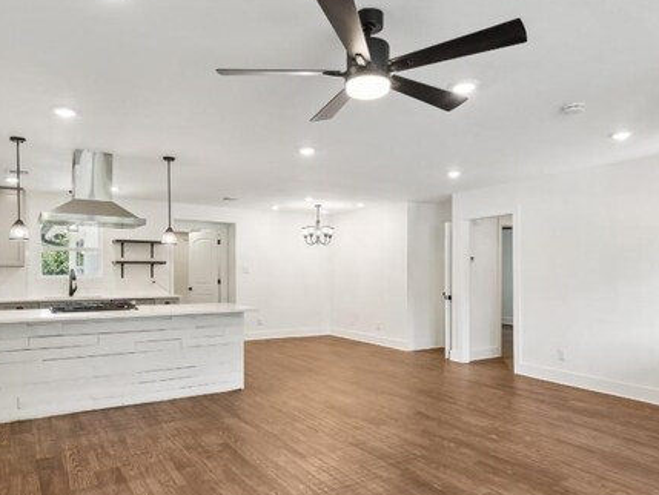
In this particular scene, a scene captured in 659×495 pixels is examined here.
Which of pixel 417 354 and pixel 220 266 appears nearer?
pixel 417 354

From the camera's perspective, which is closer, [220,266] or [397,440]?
[397,440]

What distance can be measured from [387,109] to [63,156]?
3.46 m

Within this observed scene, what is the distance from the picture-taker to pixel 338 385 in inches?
221

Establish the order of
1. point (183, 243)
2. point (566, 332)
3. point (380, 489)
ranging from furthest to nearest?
1. point (183, 243)
2. point (566, 332)
3. point (380, 489)

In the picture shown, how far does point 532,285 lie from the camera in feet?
19.7

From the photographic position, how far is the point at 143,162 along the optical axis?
5.27 m

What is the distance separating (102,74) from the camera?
2897mm

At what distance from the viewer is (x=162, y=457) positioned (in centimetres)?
344

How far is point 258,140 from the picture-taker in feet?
14.3

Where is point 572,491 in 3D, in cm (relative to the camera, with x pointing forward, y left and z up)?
(292, -146, -147)

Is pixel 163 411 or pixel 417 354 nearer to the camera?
pixel 163 411

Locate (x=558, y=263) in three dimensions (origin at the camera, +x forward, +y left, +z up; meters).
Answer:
(5.71, -2.68, -0.19)

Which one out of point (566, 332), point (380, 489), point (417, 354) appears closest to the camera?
point (380, 489)

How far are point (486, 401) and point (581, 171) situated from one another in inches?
109

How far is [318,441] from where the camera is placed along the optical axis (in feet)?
12.3

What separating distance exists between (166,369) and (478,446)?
10.3 ft

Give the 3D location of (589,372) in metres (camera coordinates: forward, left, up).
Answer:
(5.36, -2.87, -1.38)

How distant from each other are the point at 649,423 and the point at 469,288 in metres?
3.04

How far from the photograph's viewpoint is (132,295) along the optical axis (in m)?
7.43

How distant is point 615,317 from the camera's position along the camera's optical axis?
512 centimetres

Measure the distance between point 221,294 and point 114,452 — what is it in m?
5.66

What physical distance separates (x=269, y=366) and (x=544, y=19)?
550 centimetres
